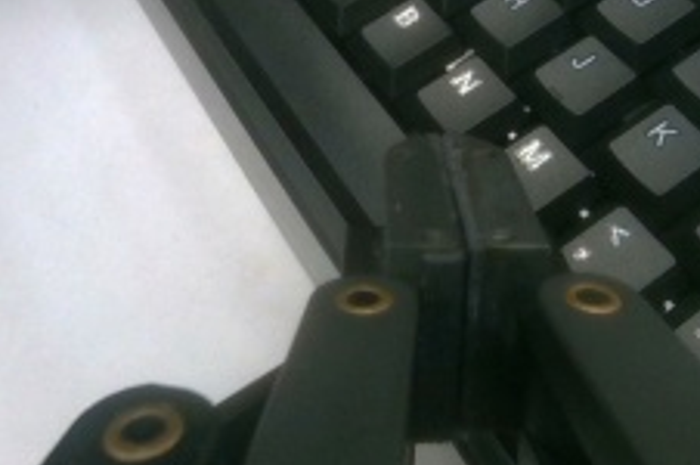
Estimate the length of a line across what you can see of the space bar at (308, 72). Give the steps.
Actual size ≈ 1.6 cm
Edges: (268, 101), (336, 53)
Size in the image = √((336 − 268)² + (101 − 53)²) = 83 px
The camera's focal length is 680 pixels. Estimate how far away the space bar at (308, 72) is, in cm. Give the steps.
Depth = focal length × actual size ÷ size in the image = 680 × 1.6 ÷ 83 = 13.1 cm
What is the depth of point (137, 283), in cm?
13.2
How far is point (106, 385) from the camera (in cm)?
12.2
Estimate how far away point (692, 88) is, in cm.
11.5
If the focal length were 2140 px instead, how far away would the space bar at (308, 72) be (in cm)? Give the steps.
Depth = focal length × actual size ÷ size in the image = 2140 × 1.6 ÷ 83 = 41.3 cm
